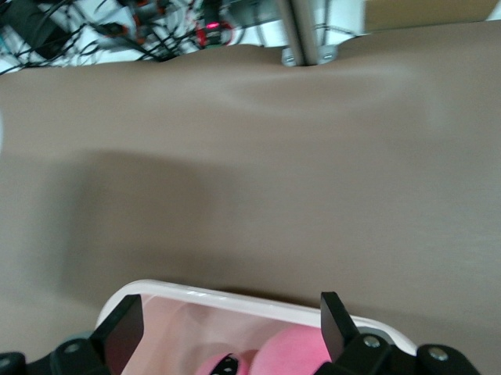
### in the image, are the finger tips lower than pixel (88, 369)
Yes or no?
No.

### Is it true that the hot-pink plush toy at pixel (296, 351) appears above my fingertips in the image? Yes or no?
No.

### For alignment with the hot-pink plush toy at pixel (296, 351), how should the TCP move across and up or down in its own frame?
57 mm right, 123 mm down.

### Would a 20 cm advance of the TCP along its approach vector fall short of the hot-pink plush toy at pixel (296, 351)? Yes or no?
No.

